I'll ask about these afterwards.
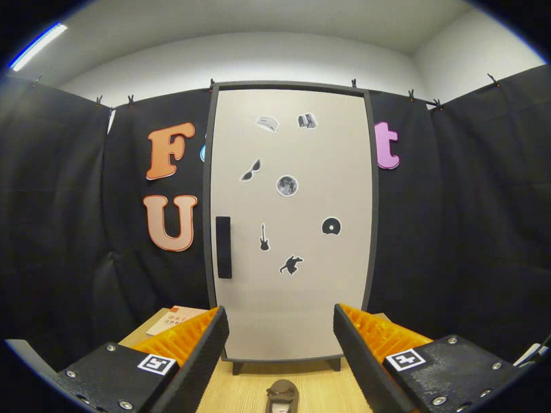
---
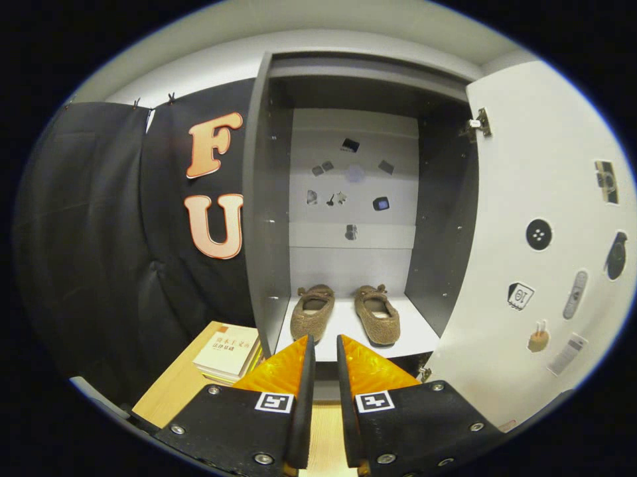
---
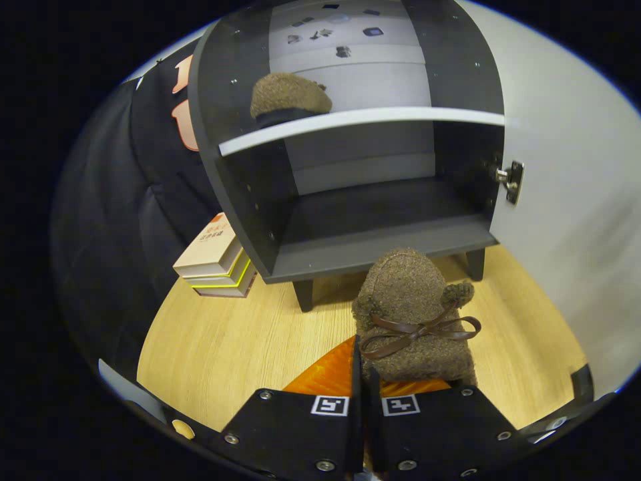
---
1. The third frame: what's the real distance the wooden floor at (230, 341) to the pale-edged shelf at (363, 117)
43.4 cm
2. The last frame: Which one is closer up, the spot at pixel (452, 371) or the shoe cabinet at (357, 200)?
the spot at pixel (452, 371)
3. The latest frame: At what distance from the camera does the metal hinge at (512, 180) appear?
16.9 cm
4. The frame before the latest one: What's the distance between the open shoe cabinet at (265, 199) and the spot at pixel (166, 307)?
109.0 cm
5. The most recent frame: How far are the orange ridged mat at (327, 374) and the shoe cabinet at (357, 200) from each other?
38.5 cm
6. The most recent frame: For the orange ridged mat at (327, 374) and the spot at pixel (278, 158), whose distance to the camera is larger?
the spot at pixel (278, 158)
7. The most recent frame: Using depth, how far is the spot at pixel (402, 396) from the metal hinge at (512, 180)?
26.4 cm
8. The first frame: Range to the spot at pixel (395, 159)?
108.4 cm
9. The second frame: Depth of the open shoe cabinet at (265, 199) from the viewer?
30.2 cm
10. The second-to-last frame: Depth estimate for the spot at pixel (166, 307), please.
91.7 cm
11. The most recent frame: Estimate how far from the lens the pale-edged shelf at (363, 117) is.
16.6 cm
